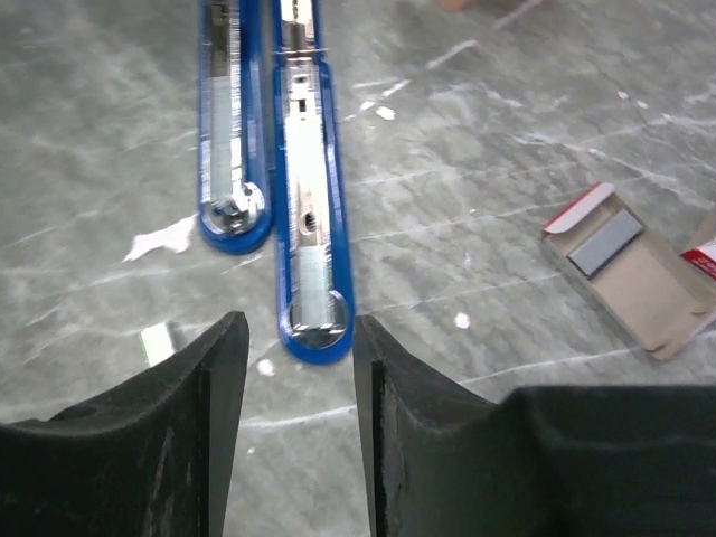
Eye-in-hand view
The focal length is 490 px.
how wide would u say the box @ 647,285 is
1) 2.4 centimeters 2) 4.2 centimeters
2
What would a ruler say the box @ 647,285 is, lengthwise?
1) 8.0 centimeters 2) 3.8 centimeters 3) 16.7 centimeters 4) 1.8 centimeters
1
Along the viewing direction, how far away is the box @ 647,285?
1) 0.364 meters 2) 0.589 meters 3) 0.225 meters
3
